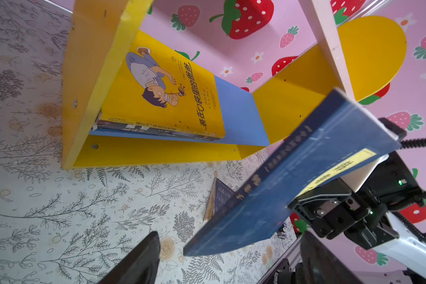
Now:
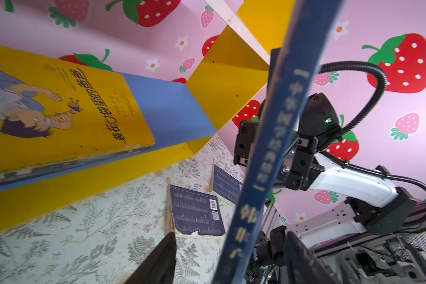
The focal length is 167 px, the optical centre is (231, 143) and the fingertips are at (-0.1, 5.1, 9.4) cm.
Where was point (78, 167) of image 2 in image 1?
[169, 137]
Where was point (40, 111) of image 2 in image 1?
[163, 88]
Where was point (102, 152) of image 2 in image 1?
[190, 130]
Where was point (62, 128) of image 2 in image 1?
[172, 104]
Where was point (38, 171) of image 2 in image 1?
[150, 131]
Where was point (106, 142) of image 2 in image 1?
[194, 123]
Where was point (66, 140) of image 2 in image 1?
[172, 114]
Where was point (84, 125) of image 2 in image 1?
[184, 106]
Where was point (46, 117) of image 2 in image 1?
[165, 93]
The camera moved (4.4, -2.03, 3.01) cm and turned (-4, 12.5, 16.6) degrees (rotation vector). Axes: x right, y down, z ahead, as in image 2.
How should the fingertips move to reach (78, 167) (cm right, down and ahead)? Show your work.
In image 1: (169, 137)
Lens distortion: small
Corrected for the turn = (169, 137) rotated by (4, -12.5, -16.6) degrees = (123, 150)
Disparity in x = 123 − 78 = 45 px
Pixels from centre = 123 − 231 = -108 px
Depth = (focal length × move right − pixels from centre × move ahead) / disparity = (167 × 4.4 − (-108) × 3.01) / 45 = (734.8 − (-325.08)) / 45 = 1059.88 / 45 = 23.6 cm
Right of the camera ≈ -21.6 cm
Down from the camera ≈ 3.0 cm
From the fingertips = (right, down, depth) − fingertips = (-21.6, 3.0, 23.6) − (-0.1, 5.1, 9.4) = (-21.5, -2.1, 14.2) cm
Between the fingers? no
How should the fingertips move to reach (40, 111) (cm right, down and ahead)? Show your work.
In image 1: (163, 88)
Lens distortion: small
Corrected for the turn = (163, 88) rotated by (4, -12.5, -16.6) degrees = (96, 98)
Disparity in x = 96 − 40 = 56 px
Pixels from centre = 96 − 231 = -135 px
Depth = (focal length × move right − pixels from centre × move ahead) / disparity = (167 × 4.4 − (-135) × 3.01) / 56 = (734.8 − (-406.35)) / 56 = 1141.15 / 56 = 20.4 cm
Right of the camera = (x − centre x) × depth / focal length = (40 − 231) × 20.4 / 167 = -23.3 cm
Down from the camera = (y − centre y) × depth / focal length = (111 − 143) × 20.4 / 167 = -3.9 cm
From the fingertips = (right, down, depth) − fingertips = (-23.3, -3.9, 20.4) − (-0.1, 5.1, 9.4) = (-23.2, -9.0, 11.0) cm
Between the fingers? no
